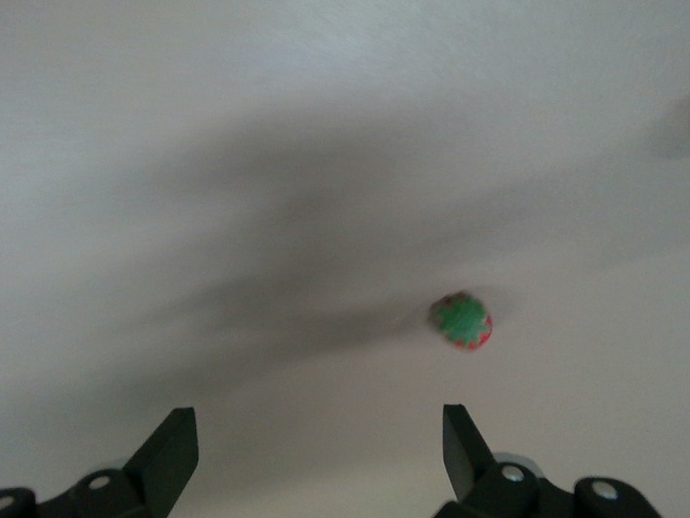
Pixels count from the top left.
**Question:** How much is the distance from pixel (663,274) to the cap-up strawberry at (463,322)? Roughly is fine.
**Answer:** 0.12 m.

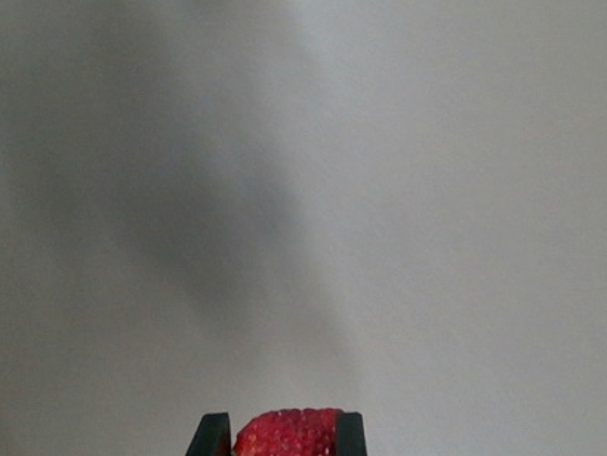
**Question:** How much is the distance from pixel (336,96) to pixel (276,274)? Roughly is fine.
**Answer:** 0.09 m.

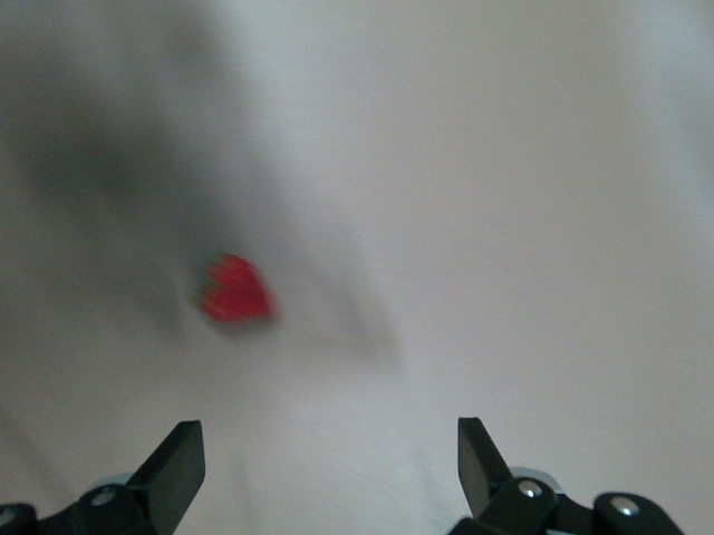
**Question:** How much is the distance from the strawberry at (237,290) to pixel (522,20)? Roughly is fine.
**Answer:** 0.21 m.

